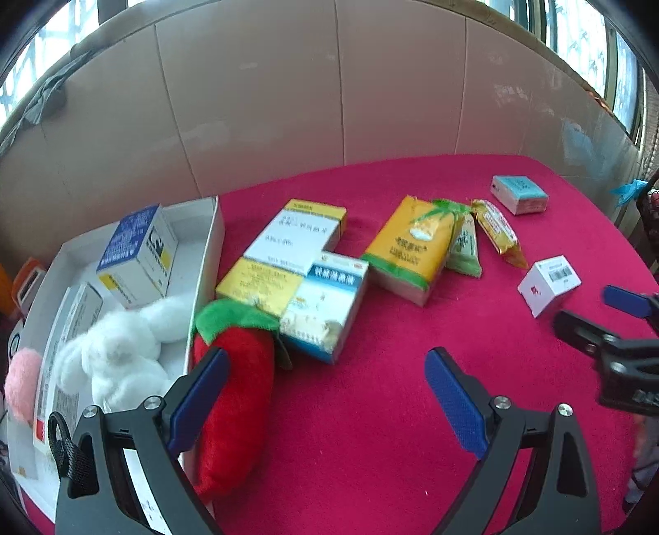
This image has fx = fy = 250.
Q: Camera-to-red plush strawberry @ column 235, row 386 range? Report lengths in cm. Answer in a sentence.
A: From the viewpoint of this photo, the red plush strawberry @ column 235, row 386 is 10.8 cm away.
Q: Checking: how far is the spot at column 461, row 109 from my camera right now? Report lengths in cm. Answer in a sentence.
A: The depth at the spot at column 461, row 109 is 28.8 cm.
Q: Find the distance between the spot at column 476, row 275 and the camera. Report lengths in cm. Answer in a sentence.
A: The range from the camera to the spot at column 476, row 275 is 18.4 cm.
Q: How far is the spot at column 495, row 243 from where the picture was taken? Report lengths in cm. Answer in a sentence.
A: Measured from the camera, the spot at column 495, row 243 is 19.1 cm away.
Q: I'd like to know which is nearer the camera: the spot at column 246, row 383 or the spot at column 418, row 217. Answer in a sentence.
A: Out of the spot at column 246, row 383 and the spot at column 418, row 217, closest to the camera is the spot at column 246, row 383.
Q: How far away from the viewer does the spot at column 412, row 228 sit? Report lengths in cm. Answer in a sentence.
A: The depth of the spot at column 412, row 228 is 17.5 cm.
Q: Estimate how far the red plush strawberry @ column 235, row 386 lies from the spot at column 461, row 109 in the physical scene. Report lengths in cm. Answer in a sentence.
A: From the spot at column 461, row 109 to the red plush strawberry @ column 235, row 386 it is 43.9 cm.
